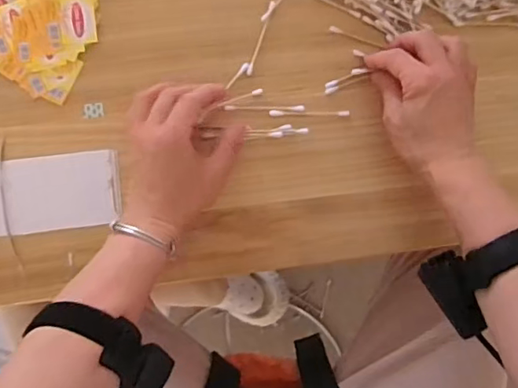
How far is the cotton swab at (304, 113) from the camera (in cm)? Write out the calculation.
Opposite edges: (269, 114), (349, 114)
Real size ≈ 7.3 cm
Size in the image = 349 - 269 = 80 px
Focal length ≈ 550 px
Distance = focal length × real size / size in the image = 550 × 7.3 / 80 = 50.2 cm
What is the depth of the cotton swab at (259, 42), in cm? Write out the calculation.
Opposite edges: (273, 0), (246, 75)
Real size ≈ 7.2 cm
Size in the image = √((273 - 246)² + (75 - 0)²) = 80 px
Distance = focal length × real size / size in the image = 550 × 7.2 / 80 = 49.5 cm
